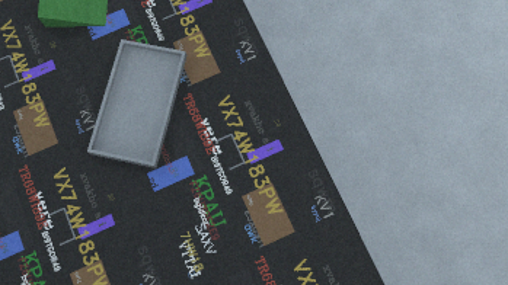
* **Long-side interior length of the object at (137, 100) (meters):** 0.126
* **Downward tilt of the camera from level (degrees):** 74
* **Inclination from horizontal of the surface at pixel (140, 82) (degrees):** 0
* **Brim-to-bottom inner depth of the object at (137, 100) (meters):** 0.008
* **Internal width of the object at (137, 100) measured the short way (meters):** 0.068
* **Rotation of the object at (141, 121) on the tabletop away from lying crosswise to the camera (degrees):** 77
